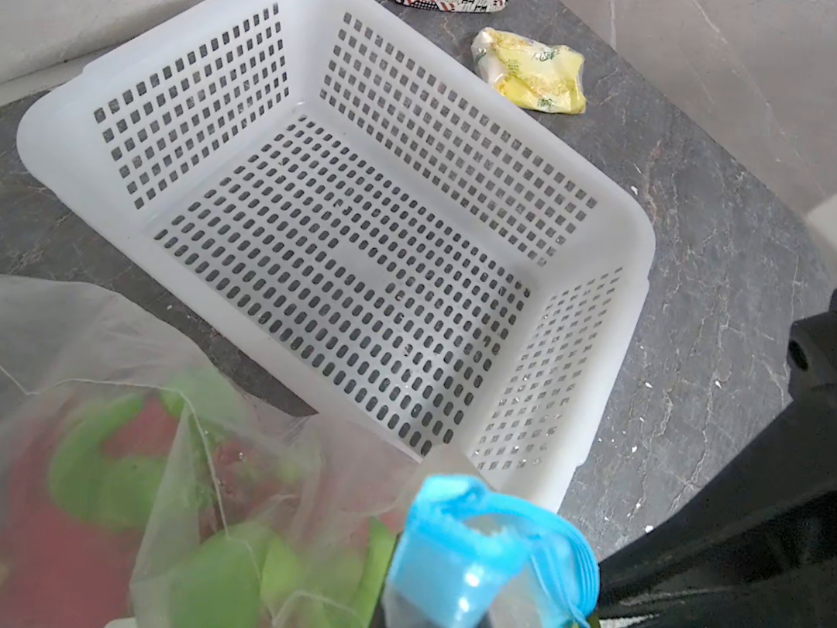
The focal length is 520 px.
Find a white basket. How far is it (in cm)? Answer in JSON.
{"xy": [329, 188], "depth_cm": 43.8}
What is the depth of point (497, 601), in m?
0.11
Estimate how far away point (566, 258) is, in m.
0.43
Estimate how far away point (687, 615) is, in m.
0.11
